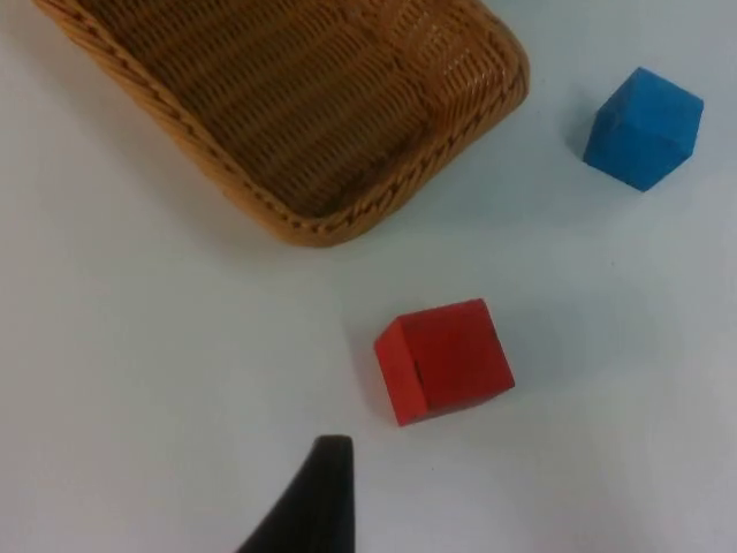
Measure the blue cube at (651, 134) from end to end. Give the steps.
Physical size ≈ 6.6 cm
Opposite edges: (601, 109), (691, 154)
Apparent size = √((691 - 601)² + (154 - 109)²) = 101 px
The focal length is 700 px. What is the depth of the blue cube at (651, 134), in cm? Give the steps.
Depth = focal length × physical size / apparent size = 700 × 6.6 / 101 = 45.7 cm
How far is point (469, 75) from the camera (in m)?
0.424
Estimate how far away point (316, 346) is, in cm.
37.9
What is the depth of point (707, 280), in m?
0.466
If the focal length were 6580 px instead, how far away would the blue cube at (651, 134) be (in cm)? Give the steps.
Depth = focal length × physical size / apparent size = 6580 × 6.6 / 101 = 430.0 cm
